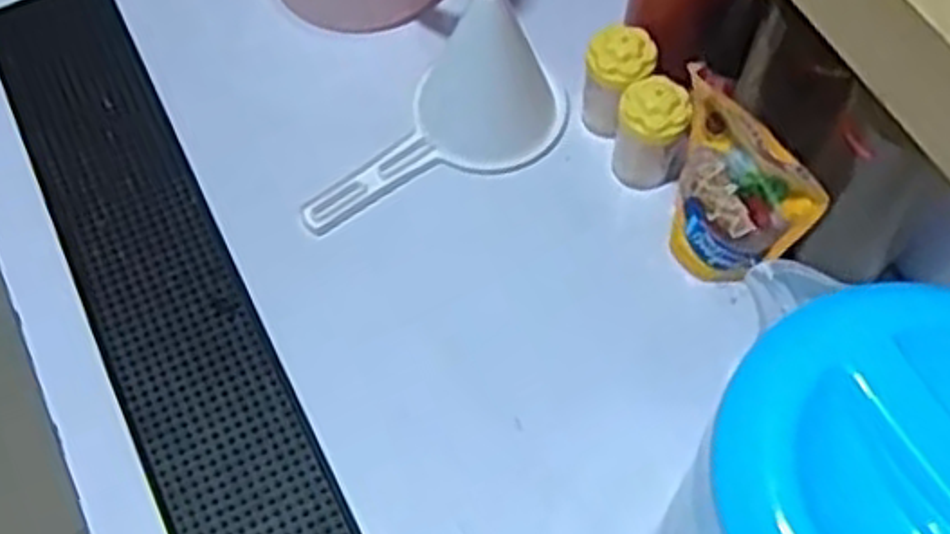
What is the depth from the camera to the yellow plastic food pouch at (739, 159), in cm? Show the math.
Edge pixels: (703, 65), (703, 281)
Real span across the view ~ 12.6 cm
Span in pixels = 281 - 65 = 216 px
Focal length ~ 1080 px
Depth = focal length * real span / span in pixels = 1080 * 12.6 / 216 = 63.0 cm
